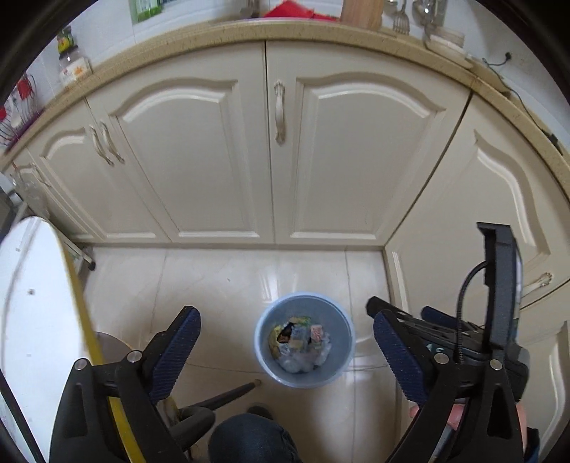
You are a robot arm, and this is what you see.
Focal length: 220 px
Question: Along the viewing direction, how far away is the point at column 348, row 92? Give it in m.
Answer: Around 0.351 m.

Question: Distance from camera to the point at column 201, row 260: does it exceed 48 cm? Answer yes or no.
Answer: Yes.

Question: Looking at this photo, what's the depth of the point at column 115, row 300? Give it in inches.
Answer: Around 32.6 in.

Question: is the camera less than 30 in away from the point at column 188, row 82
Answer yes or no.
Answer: Yes.

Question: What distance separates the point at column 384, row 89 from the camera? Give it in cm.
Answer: Around 33.2 cm.

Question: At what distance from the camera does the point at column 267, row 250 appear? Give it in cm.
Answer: Around 97.3 cm.

